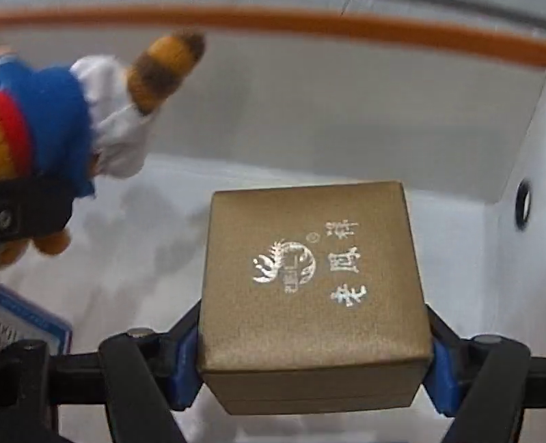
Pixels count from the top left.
camera-nearest of the gold gift box near (316, 278) and the point at (517, 379)	point at (517, 379)
farther from camera (the point at (525, 20) vs the point at (406, 353))	point at (525, 20)
3D distance between the point at (286, 344) and the gold gift box near (316, 278) (millimeters)	17
the point at (447, 373) depth (millimeters)	96
